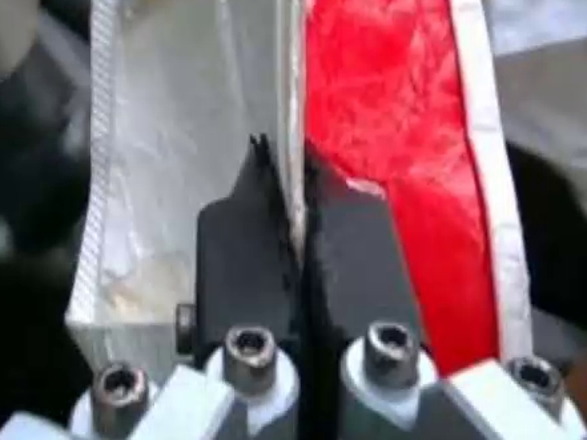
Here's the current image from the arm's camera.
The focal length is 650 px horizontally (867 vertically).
Prompt: Checking: how far is the point at (549, 70) from my camera right now (centimeters)?
Response: 59.4

Prompt: Is the point at (541, 135) farther from the camera than the point at (585, 202)? Write 1 for yes and 0 for no.
Response: 0

Prompt: What distance is the point at (575, 268) from the camera at (centimeters)?
Response: 82.4

Prompt: If I'm looking through this camera, how far away is the point at (29, 174) (centimeters)?
Response: 18.0

Prompt: In this image, is the point at (49, 227) over 30 centimeters away from the camera? Write 1 for yes and 0 for no.
Response: 0

